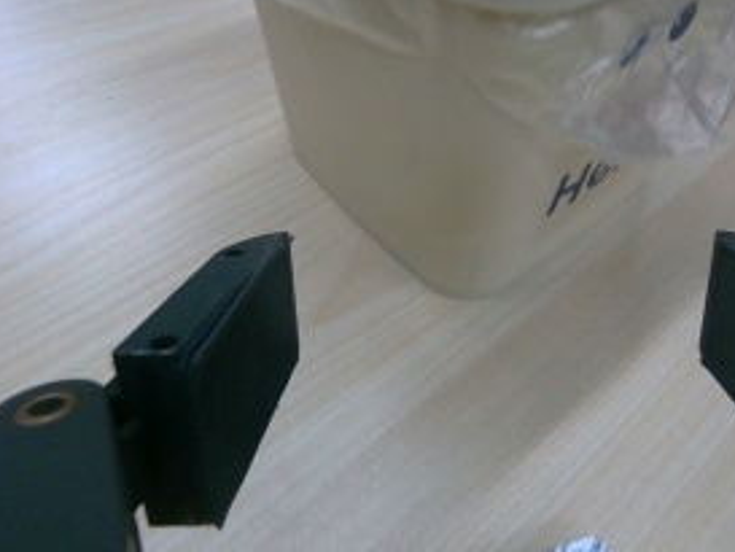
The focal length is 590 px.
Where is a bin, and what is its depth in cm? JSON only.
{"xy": [510, 44], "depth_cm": 13.8}
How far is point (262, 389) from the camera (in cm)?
8.5
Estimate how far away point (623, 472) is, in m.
0.20
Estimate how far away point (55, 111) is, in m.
0.30
